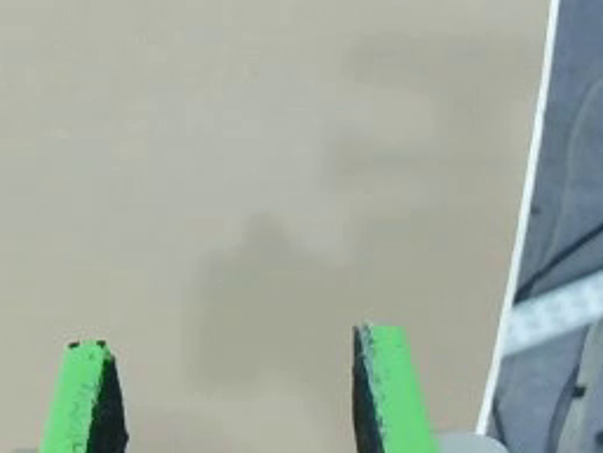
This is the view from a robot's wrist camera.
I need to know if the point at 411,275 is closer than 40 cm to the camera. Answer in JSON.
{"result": true}
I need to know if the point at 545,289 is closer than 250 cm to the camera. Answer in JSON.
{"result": true}
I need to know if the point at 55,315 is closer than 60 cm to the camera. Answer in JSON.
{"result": true}
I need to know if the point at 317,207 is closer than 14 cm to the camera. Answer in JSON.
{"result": false}
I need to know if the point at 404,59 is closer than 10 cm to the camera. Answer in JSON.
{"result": false}
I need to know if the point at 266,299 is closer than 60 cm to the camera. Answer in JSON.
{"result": true}
